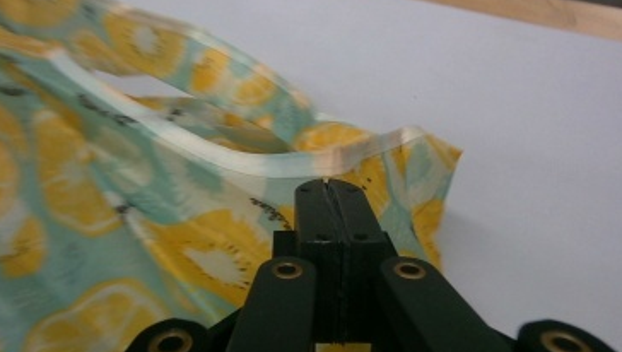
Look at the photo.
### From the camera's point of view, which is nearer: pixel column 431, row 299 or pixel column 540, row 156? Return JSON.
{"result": "pixel column 431, row 299"}

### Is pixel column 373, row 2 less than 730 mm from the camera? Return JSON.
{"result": true}

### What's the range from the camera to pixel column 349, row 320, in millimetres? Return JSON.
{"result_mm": 79}

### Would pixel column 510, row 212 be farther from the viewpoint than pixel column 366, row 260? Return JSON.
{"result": true}

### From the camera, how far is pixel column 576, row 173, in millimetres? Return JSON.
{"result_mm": 227}

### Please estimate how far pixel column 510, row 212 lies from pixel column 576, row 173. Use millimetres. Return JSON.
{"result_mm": 51}

